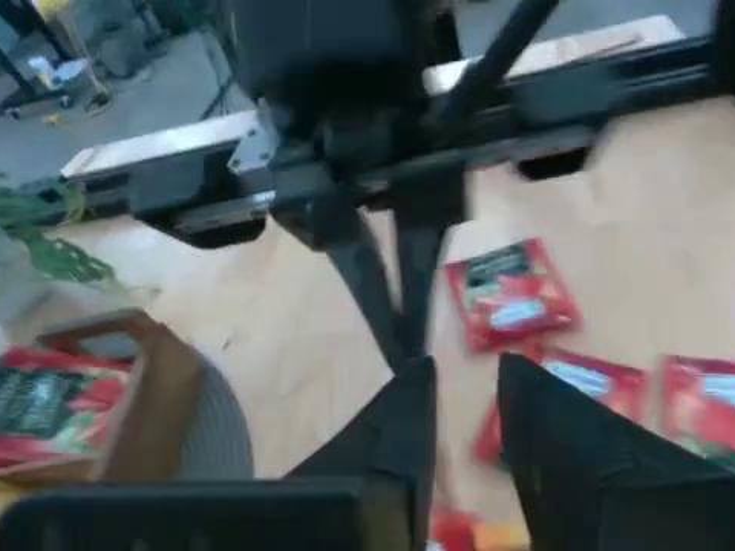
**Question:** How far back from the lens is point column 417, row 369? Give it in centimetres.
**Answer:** Its depth is about 9.5 cm.

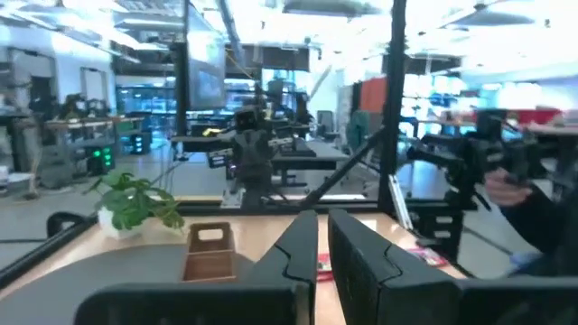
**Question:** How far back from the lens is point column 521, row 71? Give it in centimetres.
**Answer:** Its depth is about 410.8 cm.

